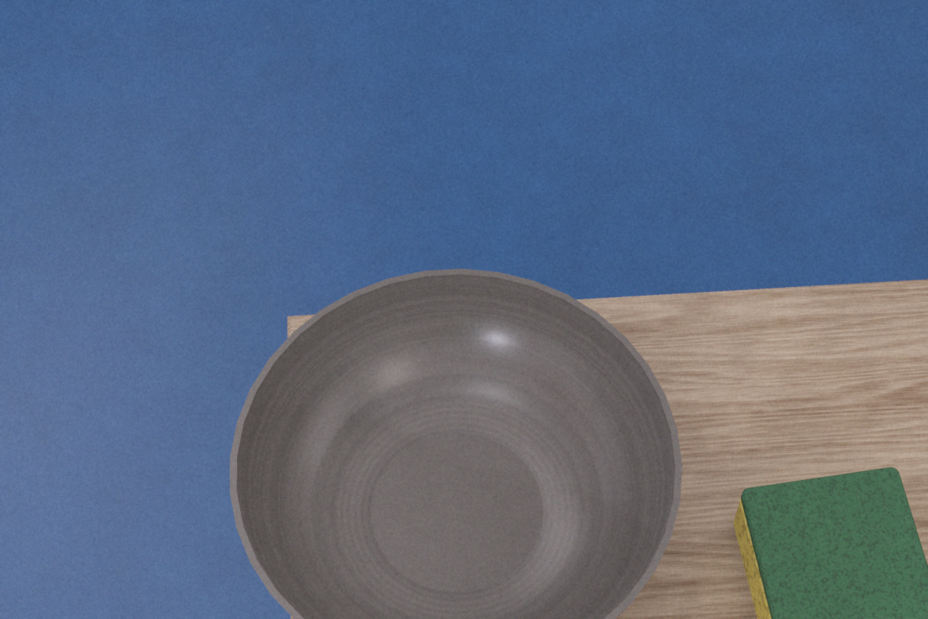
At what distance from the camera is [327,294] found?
5.639 ft

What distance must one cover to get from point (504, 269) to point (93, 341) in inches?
15.96

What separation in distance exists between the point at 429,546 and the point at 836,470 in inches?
7.55

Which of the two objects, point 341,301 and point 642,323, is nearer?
point 341,301

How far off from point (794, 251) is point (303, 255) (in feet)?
1.598

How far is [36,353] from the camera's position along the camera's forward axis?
66.49 inches

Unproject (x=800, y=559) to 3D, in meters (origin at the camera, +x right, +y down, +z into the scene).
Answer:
(0.144, 0.107, 0.753)

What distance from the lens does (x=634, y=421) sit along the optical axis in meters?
0.789

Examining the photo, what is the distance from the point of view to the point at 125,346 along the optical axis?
1692 mm

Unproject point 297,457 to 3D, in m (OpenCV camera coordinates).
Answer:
(-0.075, 0.067, 0.795)

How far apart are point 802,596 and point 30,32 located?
1364 millimetres

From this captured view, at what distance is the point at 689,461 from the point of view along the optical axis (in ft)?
2.676

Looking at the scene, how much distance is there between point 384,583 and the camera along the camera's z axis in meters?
0.780

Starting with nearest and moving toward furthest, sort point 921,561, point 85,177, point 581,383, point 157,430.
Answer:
1. point 921,561
2. point 581,383
3. point 157,430
4. point 85,177

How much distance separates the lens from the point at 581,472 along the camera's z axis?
2.632 feet

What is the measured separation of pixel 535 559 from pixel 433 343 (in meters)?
0.113

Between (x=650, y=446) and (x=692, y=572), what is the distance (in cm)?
6.1

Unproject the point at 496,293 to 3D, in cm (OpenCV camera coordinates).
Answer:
(1.5, -0.7, 80.9)

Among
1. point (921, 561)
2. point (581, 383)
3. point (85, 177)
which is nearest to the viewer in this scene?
point (921, 561)

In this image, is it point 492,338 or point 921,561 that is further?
point 492,338

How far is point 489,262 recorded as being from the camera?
1736mm

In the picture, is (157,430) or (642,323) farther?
(157,430)

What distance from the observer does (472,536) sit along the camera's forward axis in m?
0.792
